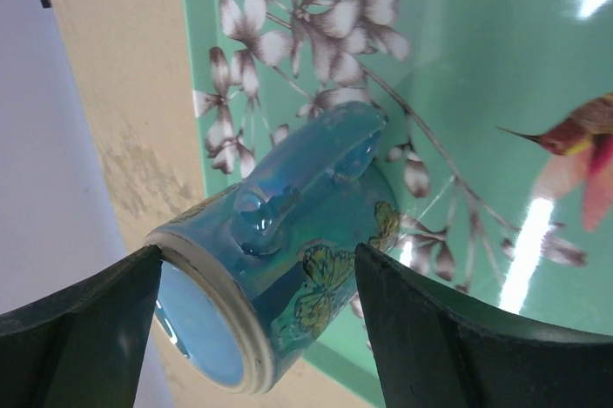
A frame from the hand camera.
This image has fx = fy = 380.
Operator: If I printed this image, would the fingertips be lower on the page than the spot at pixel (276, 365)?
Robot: no
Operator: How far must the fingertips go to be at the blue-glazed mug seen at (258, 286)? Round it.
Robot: approx. 0.02 metres
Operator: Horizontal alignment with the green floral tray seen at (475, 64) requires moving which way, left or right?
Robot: right
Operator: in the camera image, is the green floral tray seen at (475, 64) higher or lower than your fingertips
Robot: higher
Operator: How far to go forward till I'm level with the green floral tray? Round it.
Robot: approx. 0.06 metres
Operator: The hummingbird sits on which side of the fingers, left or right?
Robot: right
